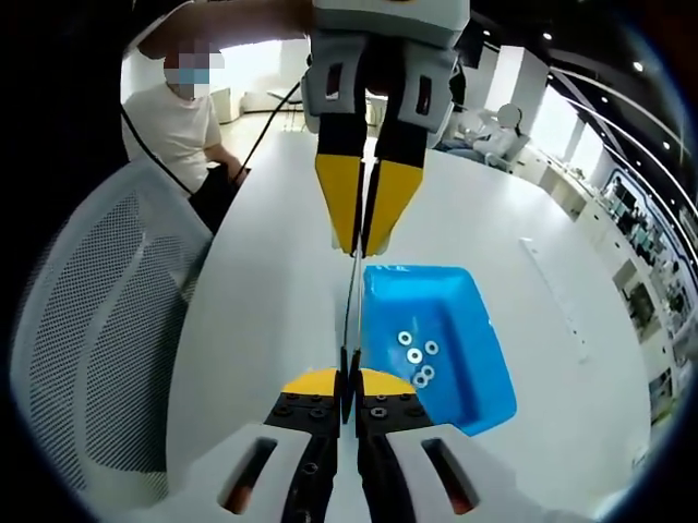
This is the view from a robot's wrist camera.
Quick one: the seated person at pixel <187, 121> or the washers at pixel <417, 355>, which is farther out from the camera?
I think the seated person.
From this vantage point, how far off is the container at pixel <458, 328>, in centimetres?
I'd say 23.4 centimetres.
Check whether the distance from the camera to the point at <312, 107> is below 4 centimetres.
No
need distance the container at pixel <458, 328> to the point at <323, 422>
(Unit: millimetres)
The distance is about 215 millimetres.
